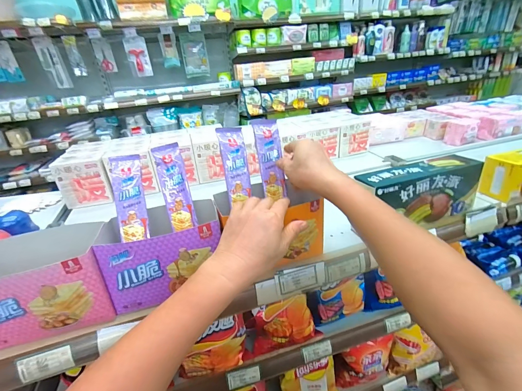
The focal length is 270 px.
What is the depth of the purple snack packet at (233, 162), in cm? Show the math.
Edge pixels: (228, 127), (242, 200)
Physical size ≈ 12.3 cm
Apparent size = √((242 − 228)² + (200 − 127)²) = 74 px
Distance = focal length × physical size ÷ apparent size = 270 × 12.3 ÷ 74 = 44.9 cm
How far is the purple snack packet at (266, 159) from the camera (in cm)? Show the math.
Edge pixels: (263, 119), (278, 199)
Physical size ≈ 13.8 cm
Apparent size = √((278 − 263)² + (199 − 119)²) = 81 px
Distance = focal length × physical size ÷ apparent size = 270 × 13.8 ÷ 81 = 46.0 cm
